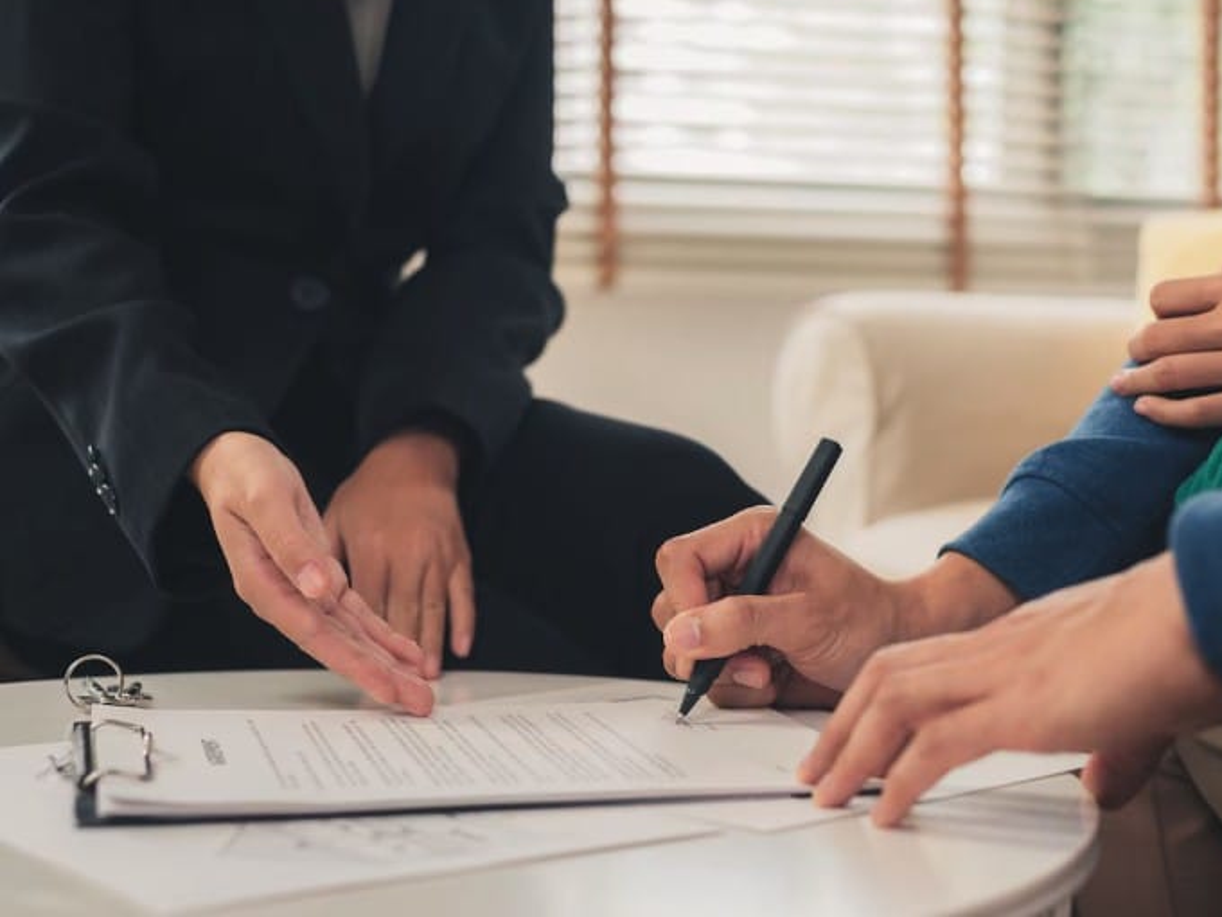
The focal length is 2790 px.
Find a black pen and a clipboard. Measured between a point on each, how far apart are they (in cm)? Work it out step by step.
Black pen: at (770, 556), depth ≈ 113.1 cm
Clipboard: at (87, 732), depth ≈ 100.3 cm
Difference in the image plane ≈ 25.1 cm
Depth difference = 113.1 - 100.3 = 12.8 cm
Distance = √(difference in the image plane² + depth difference²) = √(25.1² + 12.8²) = 28.2 cm
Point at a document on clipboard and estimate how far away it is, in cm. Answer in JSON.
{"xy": [425, 759], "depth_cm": 102.0}
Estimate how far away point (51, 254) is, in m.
1.340
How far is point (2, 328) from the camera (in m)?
1.342
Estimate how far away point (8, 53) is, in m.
1.391
